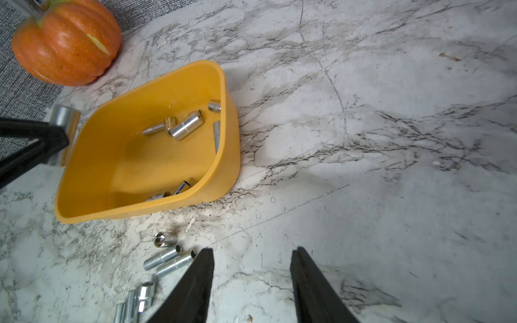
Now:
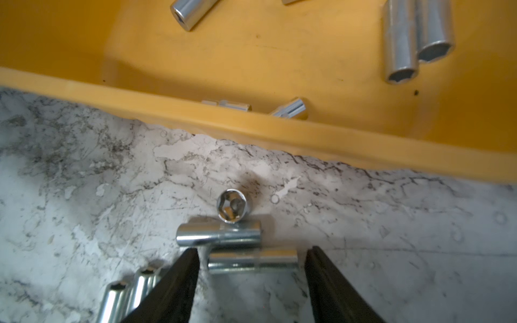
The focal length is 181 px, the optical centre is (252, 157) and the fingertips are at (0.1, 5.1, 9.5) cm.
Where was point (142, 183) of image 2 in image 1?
[131, 248]
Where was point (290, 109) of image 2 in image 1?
[182, 186]
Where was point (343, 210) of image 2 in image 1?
[213, 223]
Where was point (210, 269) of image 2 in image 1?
[158, 275]
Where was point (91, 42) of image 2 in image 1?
[103, 190]
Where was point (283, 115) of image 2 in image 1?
[180, 190]
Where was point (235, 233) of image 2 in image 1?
[166, 254]
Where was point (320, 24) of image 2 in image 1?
[194, 143]
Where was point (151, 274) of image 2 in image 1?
[137, 292]
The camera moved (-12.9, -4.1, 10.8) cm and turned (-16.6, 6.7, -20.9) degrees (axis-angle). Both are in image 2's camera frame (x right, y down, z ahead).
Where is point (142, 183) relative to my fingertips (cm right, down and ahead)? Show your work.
Match in image 1: (131, 248)
Lens distortion: small
Without the rotation = (131, 248) rotated by (16.6, -6.7, 20.9) degrees = (91, 143)
Parallax in x = 91 - 142 = -51 px
Pixels from centre = 91 - 252 = -161 px
Depth = (focal length * move right - pixels from centre * move ahead) / parallax = (181 * (-12.9) - (-161) * 10.8) / (-51) = (-2334.9 - (-1738.8)) / (-51) = -596.1 / (-51) = 11.7 cm
Right of the camera ~ -7.1 cm
Down from the camera ~ 1.5 cm
From the fingertips = (right, down, depth) - fingertips = (-7.1, 1.5, 11.7) - (0.1, 5.1, 9.5) = (-7.2, -3.6, 2.2) cm
Would the fingertips close on that exact spot? no
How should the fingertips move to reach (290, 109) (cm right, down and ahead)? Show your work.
Match in image 1: (182, 186)
Lens distortion: small
Without the rotation = (182, 186) rotated by (16.6, -6.7, 20.9) degrees = (159, 101)
Parallax in x = 159 - 290 = -131 px
Pixels from centre = 159 - 252 = -93 px
Depth = (focal length * move right - pixels from centre * move ahead) / parallax = (181 * (-12.9) - (-93) * 10.8) / (-131) = (-2334.9 - (-1004.4)) / (-131) = -1330.5 / (-131) = 10.2 cm
Right of the camera = (x - centre x) * depth / focal length = (290 - 252) * 10.2 / 181 = 2.1 cm
Down from the camera = (y - centre y) * depth / focal length = (109 - 157) * 10.2 / 181 = -2.7 cm
From the fingertips = (right, down, depth) - fingertips = (2.1, -2.7, 10.2) - (0.1, 5.1, 9.5) = (2.0, -7.8, 0.7) cm
Would the fingertips close on that exact spot? no
